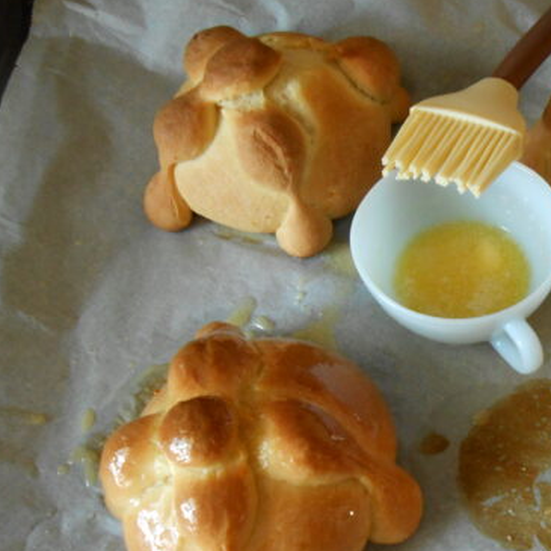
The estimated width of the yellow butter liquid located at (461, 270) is 2.2 inches.
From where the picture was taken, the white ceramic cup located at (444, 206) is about 24.1 inches away.
